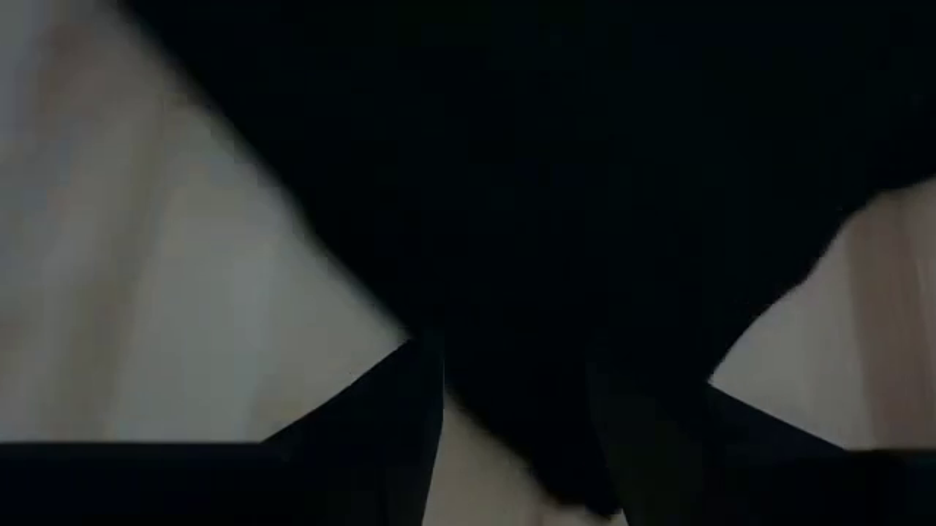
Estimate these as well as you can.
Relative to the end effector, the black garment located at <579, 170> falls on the right.
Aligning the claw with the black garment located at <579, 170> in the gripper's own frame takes 28 millimetres to the right and 28 millimetres up.
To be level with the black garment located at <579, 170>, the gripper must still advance 72 millimetres.
